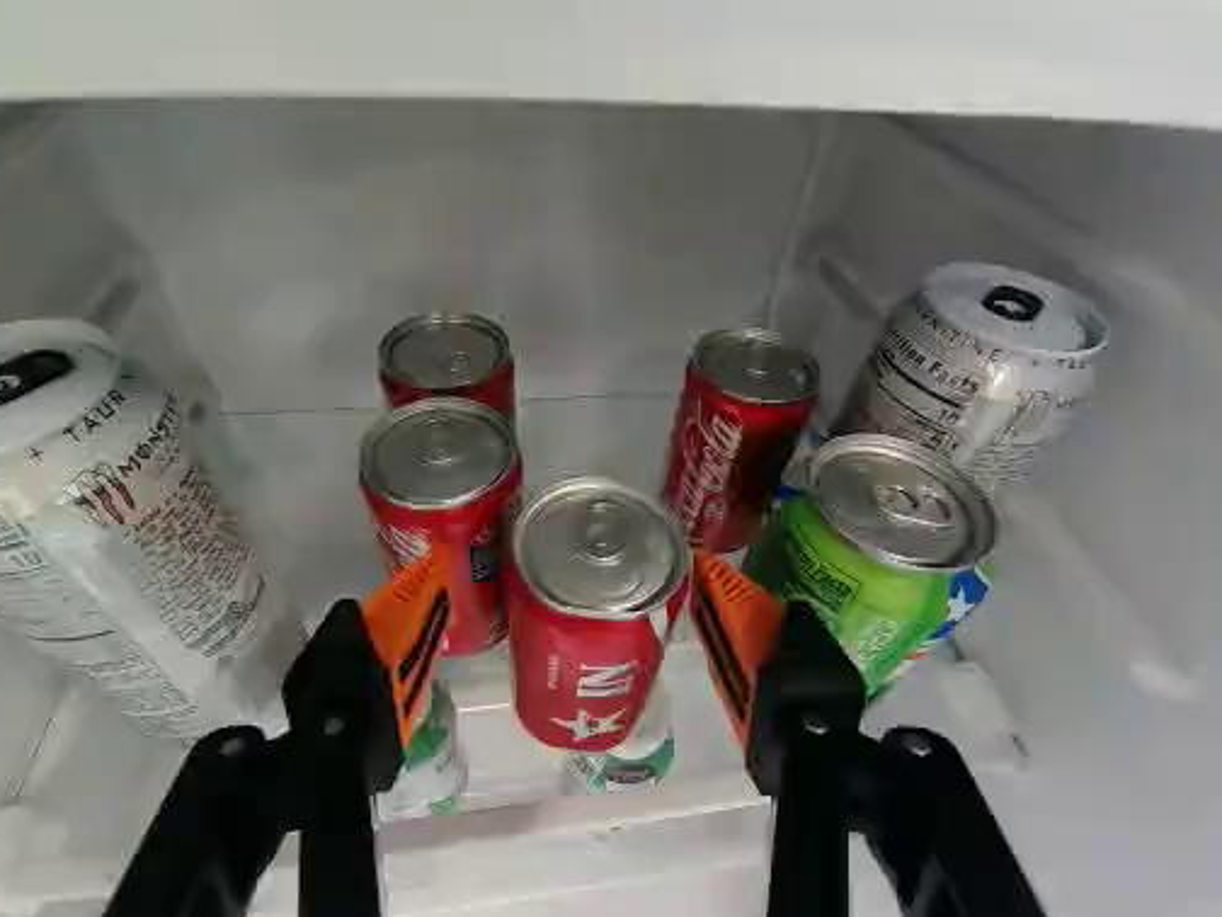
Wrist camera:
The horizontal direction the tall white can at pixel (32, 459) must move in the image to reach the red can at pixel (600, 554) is right.
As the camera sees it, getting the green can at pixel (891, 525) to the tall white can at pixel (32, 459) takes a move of 21.0 cm left, 1.8 cm up and 4.1 cm back.
